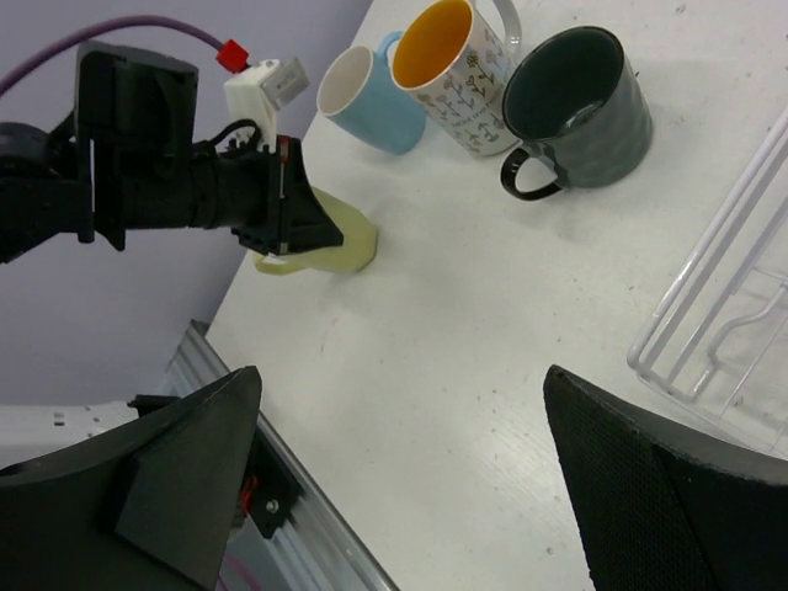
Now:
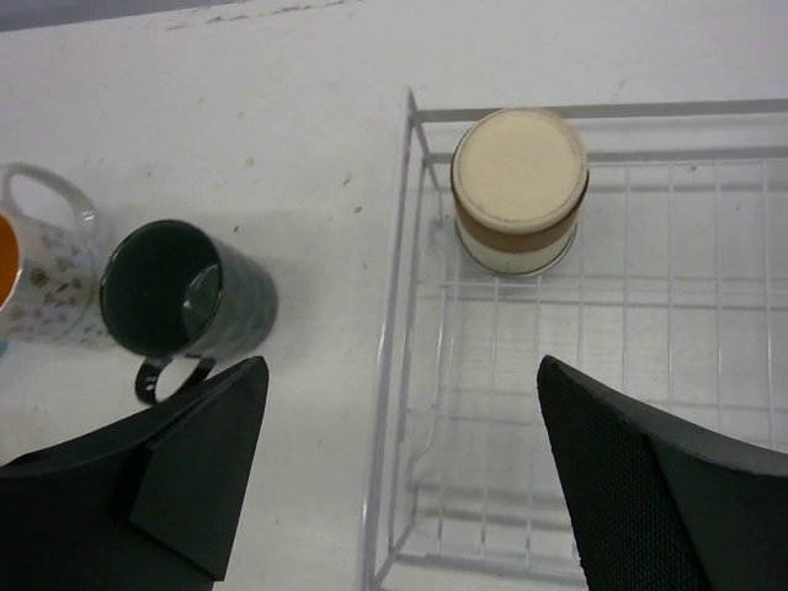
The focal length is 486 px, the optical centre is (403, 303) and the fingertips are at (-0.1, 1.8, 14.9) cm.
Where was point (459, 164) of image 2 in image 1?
out of view
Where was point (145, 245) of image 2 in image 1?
[560, 51]
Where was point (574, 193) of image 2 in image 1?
out of view
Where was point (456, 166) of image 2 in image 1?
out of view
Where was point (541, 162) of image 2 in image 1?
out of view
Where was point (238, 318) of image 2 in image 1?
[610, 135]
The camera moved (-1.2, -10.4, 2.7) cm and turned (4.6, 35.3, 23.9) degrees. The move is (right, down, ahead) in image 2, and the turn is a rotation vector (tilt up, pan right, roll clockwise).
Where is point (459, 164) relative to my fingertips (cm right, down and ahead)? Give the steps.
Same point in image 1: out of view, so can't triangulate
Estimated depth ≈ 24.2 cm
Right of the camera = (x - centre x) * depth / focal length = (459 - 403) * 24.2 / 486 = 2.8 cm
Down from the camera = (y - centre y) * depth / focal length = (164 - 303) * 24.2 / 486 = -6.9 cm
Offset = (right, down, depth) - fingertips = (2.8, -6.9, 24.2) - (-0.1, 1.8, 14.9) = (2.9, -8.7, 9.3) cm
Between the fingers? no
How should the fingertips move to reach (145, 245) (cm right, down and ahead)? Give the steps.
Same point in image 1: (560, 51)
Lens distortion: small
Corrected for the turn = (560, 51) rotated by (-4.6, -35.3, -23.9) degrees = (146, 107)
Shift in y = 107 - 245 = -138 px
Pixels from centre = 107 - 303 = -196 px
Depth = (focal length * move down - pixels from centre * move ahead) / shift = (486 * (-10.4) - (-196) * 2.7) / (-138) = (-5054.4 - (-529.2)) / (-138) = -4525.2 / (-138) = 32.8 cm
Right of the camera ≈ -17.6 cm
Down from the camera ≈ -3.9 cm
Offset = (right, down, depth) - fingertips = (-17.6, -3.9, 32.8) - (-0.1, 1.8, 14.9) = (-17.5, -5.7, 17.9) cm
Between the fingers? no
